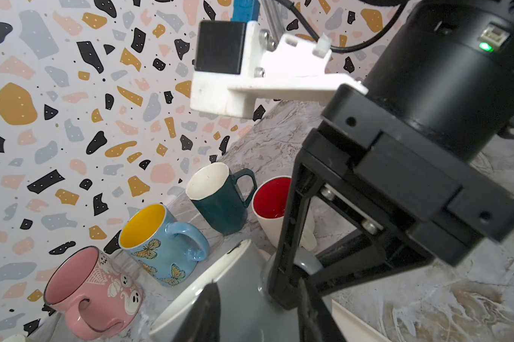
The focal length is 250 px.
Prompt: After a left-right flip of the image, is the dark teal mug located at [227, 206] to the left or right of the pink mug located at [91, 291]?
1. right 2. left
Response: 2

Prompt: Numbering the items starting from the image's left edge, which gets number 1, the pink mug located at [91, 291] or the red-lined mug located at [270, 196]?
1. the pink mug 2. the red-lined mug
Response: 1

